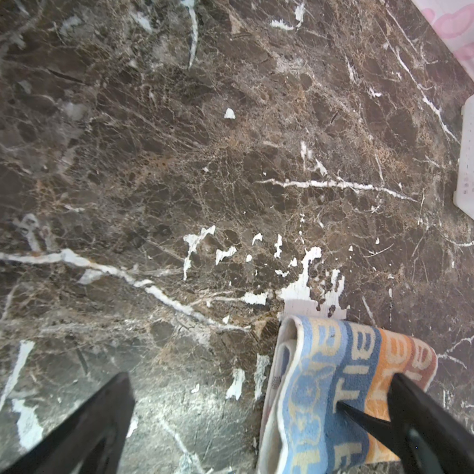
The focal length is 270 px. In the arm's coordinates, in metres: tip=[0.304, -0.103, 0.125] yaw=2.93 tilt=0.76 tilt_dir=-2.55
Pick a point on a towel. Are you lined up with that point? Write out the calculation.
Towel: at (337, 361)
Where the gripper would land if it went straight down: (163, 319)
Gap right in the picture ≈ 0.161 m
Gap up in the picture ≈ -0.055 m
Picture right, in the arm's axes = (cos(yaw), sin(yaw)) = (cos(2.93), sin(2.93)) = (-0.978, 0.210)
Picture up, in the arm's axes = (-sin(yaw), cos(yaw)) = (-0.210, -0.978)
Move = gap right × picture right + gap up × picture up = 0.161 × (-0.978, 0.210) + (-0.055) × (-0.210, -0.978) = (-0.146, 0.088) m
Goal = tip + move = (0.304, -0.103) + (-0.146, 0.088) = (0.158, -0.015) m
Distance to move = √((-0.146)² + 0.088²) = 0.170 m
Lined up (within 0.02 m)? 0.170 ≥ 0.02, so no
